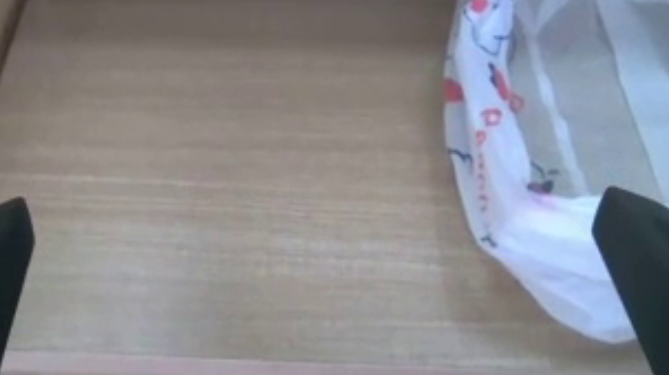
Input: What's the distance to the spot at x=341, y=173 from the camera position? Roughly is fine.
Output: 0.52 metres
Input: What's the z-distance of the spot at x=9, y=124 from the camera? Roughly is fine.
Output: 0.51 metres
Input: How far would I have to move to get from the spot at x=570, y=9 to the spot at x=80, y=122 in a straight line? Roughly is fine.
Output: 0.40 metres
